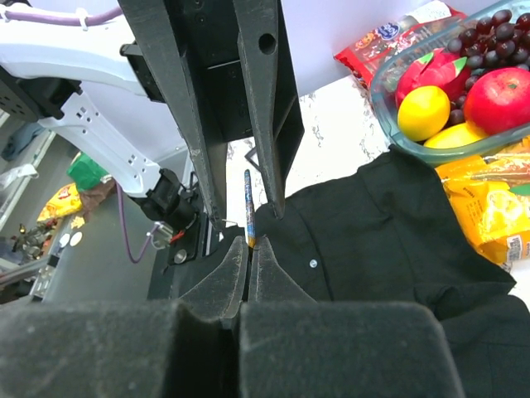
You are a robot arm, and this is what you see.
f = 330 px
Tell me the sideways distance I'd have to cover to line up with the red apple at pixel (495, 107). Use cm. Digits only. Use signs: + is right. +27.1
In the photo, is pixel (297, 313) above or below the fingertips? below
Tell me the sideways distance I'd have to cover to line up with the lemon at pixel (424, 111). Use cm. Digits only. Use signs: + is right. +22.0
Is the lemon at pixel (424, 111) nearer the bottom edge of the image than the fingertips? no
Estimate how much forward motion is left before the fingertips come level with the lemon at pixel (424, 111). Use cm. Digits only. 29.0
